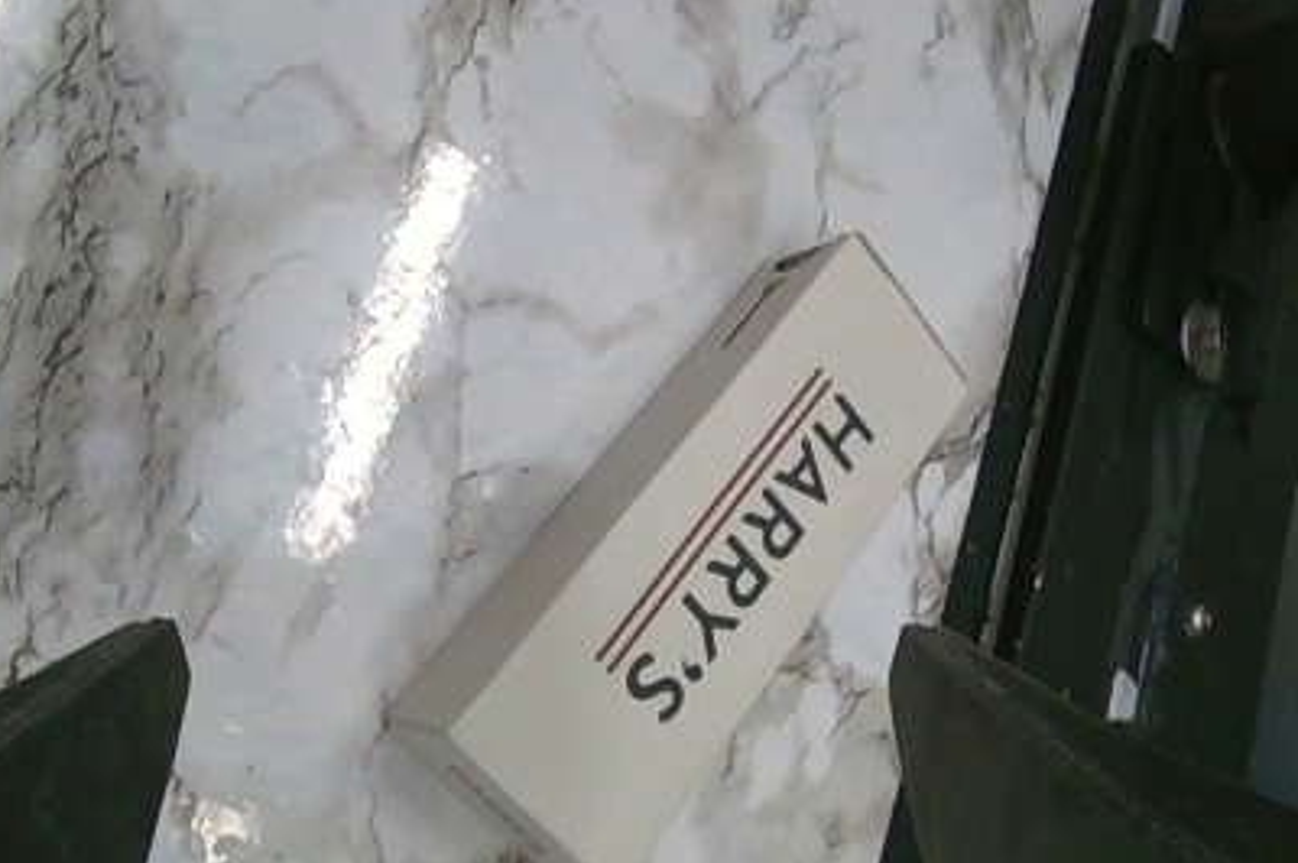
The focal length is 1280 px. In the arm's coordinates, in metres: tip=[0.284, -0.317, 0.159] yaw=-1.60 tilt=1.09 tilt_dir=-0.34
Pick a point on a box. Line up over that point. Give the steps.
Box: pixel (592, 689)
Where the gripper would land: (228, 659)
Error right in the image ≈ 0.071 m
Error up in the image ≈ -0.006 m
Image right, in the arm's axes = (cos(yaw), sin(yaw)) = (cos(-1.60), sin(-1.60)) = (-0.029, -1.000)
Image up, in the arm's axes = (-sin(yaw), cos(yaw)) = (1.000, -0.029)
Move = error right × image right + error up × image up = 0.071 × (-0.029, -1.000) + (-0.006) × (1.000, -0.029) = (-0.008, -0.071) m
Target = tip + move = (0.284, -0.317) + (-0.008, -0.071) = (0.276, -0.388) m
Length of the move = √((-0.008)² + (-0.071)²) = 0.071 m
Lined up before the move (within 0.02 m)? 0.071 ≥ 0.02, so no
